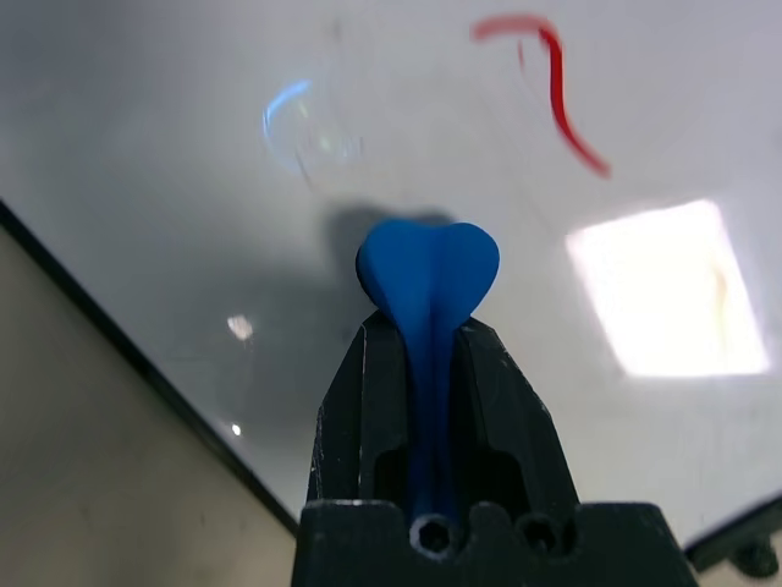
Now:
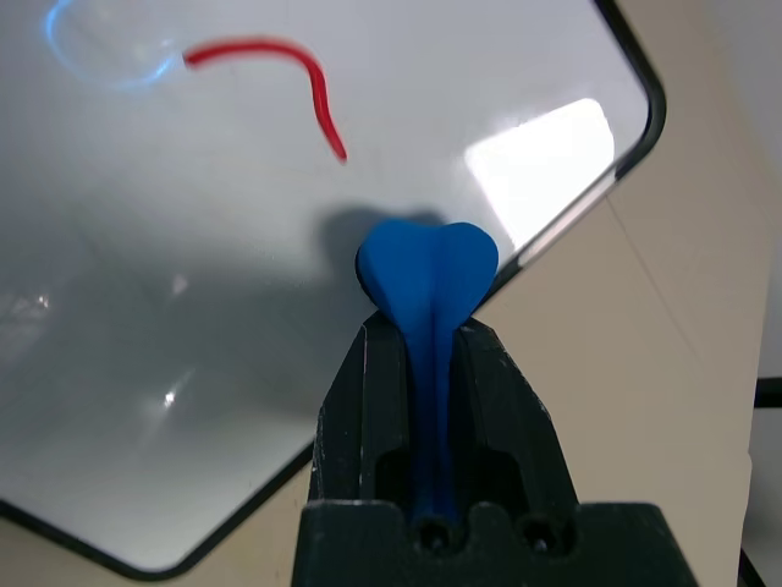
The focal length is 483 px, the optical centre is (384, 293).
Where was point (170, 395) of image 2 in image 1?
hidden
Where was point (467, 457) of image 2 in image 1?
on the gripper
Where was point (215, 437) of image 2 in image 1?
hidden
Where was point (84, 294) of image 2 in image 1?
hidden
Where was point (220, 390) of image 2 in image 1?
hidden
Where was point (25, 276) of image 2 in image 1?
hidden
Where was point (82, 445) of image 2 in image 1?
hidden
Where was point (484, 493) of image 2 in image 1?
on the gripper
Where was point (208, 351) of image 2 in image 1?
hidden
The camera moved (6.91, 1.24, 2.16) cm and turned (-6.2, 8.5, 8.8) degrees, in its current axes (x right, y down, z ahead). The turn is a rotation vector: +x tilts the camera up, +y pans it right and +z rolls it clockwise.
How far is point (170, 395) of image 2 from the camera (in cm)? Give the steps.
Same point in image 1: hidden, so can't triangulate
Estimated depth: about 12.5 cm
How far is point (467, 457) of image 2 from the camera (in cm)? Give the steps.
Same point in image 1: it moves with the camera, so can't triangulate
Estimated depth: about 8.4 cm
